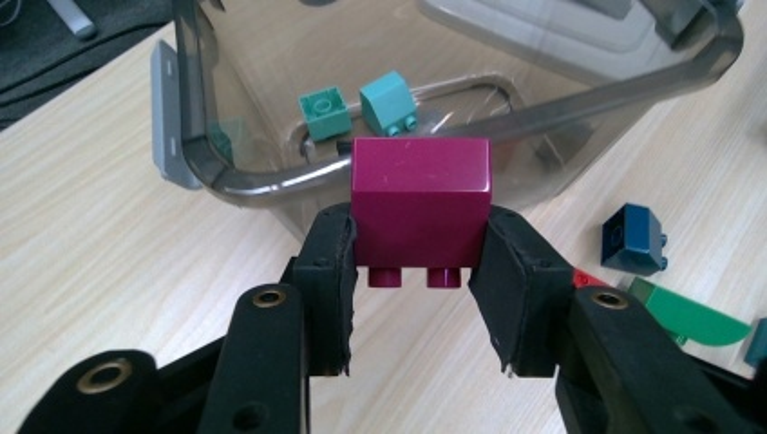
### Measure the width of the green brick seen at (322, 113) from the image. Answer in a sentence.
My estimate is 1.2 in.

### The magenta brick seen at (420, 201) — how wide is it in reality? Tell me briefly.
1.3 in, roughly.

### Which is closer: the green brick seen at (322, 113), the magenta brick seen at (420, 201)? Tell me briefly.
the magenta brick

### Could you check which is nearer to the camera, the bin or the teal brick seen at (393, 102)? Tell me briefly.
The bin, I think.

